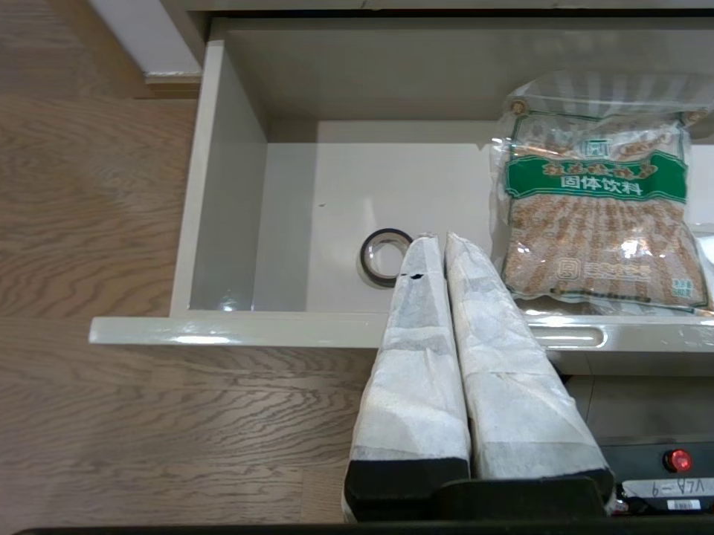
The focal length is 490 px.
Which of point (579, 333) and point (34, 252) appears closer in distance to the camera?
point (579, 333)

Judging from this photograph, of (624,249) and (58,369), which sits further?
(58,369)

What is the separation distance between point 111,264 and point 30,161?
31.7 centimetres

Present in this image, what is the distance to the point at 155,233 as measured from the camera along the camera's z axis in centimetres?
103.3

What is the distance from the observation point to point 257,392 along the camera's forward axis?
92.1 centimetres

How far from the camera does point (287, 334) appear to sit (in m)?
0.33

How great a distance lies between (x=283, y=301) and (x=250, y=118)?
203 mm

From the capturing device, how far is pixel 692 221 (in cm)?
52.7

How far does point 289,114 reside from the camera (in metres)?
0.60

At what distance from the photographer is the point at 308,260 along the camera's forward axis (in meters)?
0.57

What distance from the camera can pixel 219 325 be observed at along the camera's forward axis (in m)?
0.34

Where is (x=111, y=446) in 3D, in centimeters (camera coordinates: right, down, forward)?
(-44.9, 33.0, 93.0)

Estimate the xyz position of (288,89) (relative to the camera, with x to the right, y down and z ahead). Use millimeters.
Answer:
(-75, -196, 550)

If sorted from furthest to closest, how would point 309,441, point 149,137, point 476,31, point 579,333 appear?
point 149,137 > point 309,441 > point 476,31 > point 579,333

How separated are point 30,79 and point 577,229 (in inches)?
49.00

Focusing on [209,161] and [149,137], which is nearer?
[209,161]

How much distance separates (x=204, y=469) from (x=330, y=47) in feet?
2.48

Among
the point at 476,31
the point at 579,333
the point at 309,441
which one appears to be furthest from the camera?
the point at 309,441

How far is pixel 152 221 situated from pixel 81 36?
0.39m

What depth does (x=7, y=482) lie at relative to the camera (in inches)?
37.07

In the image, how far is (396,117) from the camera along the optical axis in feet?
1.94

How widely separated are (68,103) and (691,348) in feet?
4.17

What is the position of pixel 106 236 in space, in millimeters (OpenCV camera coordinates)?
(-509, -62, 1043)
